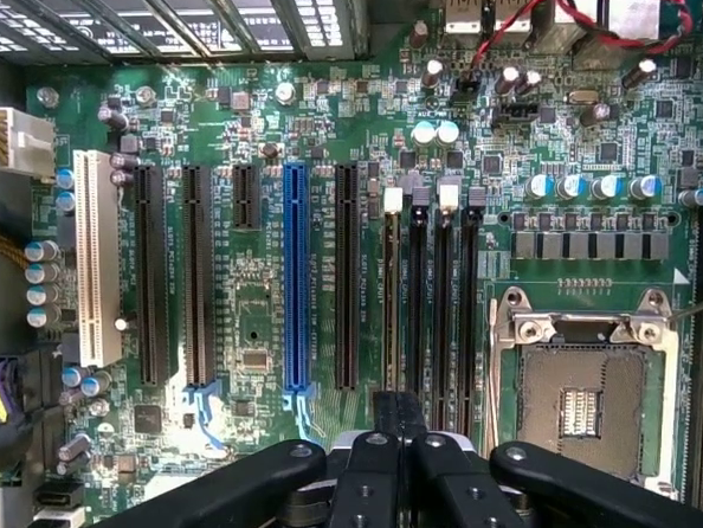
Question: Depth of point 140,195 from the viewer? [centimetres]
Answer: 18.5 cm.

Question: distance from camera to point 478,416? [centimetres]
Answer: 18.9 cm.

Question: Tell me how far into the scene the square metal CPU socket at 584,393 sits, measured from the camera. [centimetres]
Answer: 18.7 cm.

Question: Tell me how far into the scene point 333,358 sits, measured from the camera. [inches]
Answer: 7.6 in.

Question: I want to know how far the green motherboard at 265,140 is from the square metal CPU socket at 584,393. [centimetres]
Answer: 16.6 cm.

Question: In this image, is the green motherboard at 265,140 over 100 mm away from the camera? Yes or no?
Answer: Yes.

